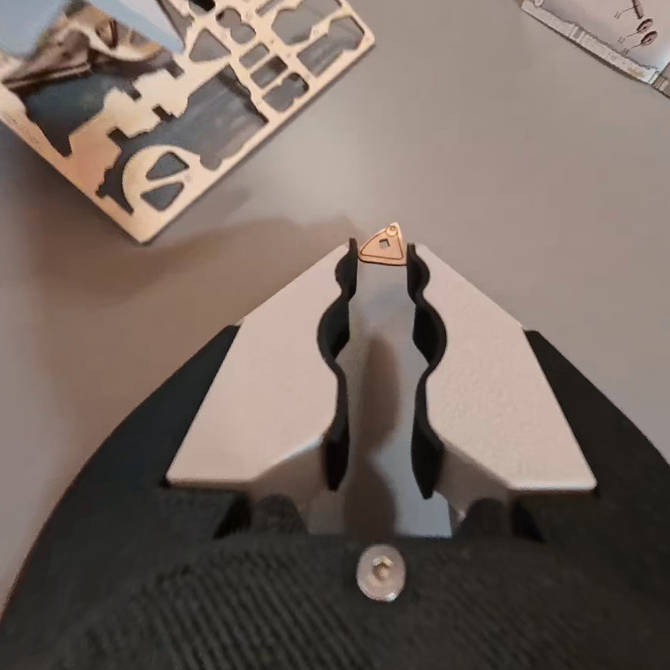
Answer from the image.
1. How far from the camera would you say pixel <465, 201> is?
17.8 centimetres
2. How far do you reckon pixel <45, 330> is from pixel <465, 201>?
19.3 centimetres
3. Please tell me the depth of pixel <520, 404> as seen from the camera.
7.5 centimetres
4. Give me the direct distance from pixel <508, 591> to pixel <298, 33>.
27.0 centimetres
